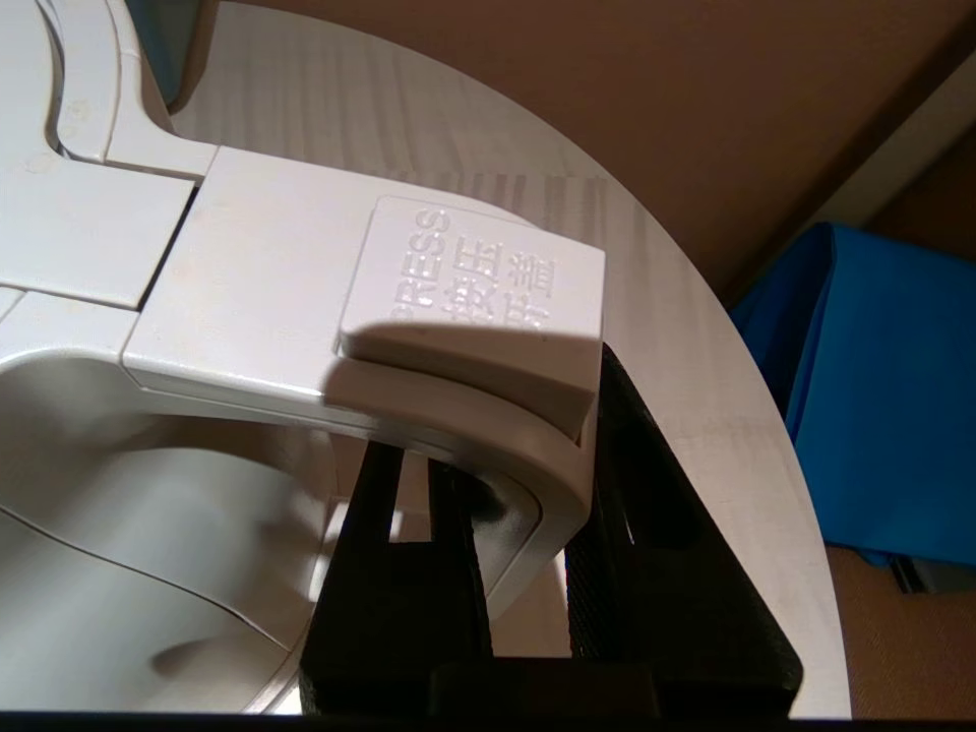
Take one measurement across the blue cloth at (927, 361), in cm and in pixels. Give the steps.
Real size ≈ 22.1 cm
Edge pixels: (878, 551), (955, 258)
Apparent size = sqrt((955 - 878)^2 + (551 - 258)^2) = 303 px
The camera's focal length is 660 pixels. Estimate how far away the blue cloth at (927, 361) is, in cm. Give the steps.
Depth = focal length * real size / apparent size = 660 * 22.1 / 303 = 48.1 cm
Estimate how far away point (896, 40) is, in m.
0.394
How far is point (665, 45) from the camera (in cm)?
39.5
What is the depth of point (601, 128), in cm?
45.9
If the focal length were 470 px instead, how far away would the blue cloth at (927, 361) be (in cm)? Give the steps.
Depth = focal length * real size / apparent size = 470 * 22.1 / 303 = 34.3 cm
